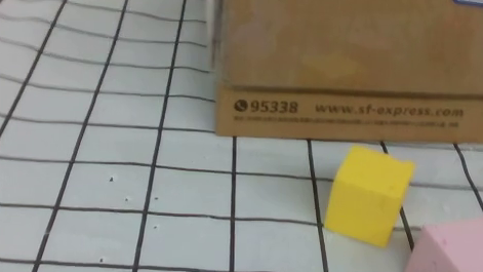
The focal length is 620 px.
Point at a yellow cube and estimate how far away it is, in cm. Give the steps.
Position in the image: (370, 184)
Edge pixels: (353, 238), (381, 153)
Size in pixels = √((381 − 353)² + (238 − 153)²) = 89 px
Actual size ≈ 4.9 cm
Distance from the camera = focal length × actual size ÷ size in pixels = 620 × 4.9 ÷ 89 = 34.1 cm
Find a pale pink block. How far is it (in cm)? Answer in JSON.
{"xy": [464, 264], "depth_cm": 28.2}
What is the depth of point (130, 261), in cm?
31.8
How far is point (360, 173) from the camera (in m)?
0.328
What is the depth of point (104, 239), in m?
0.329
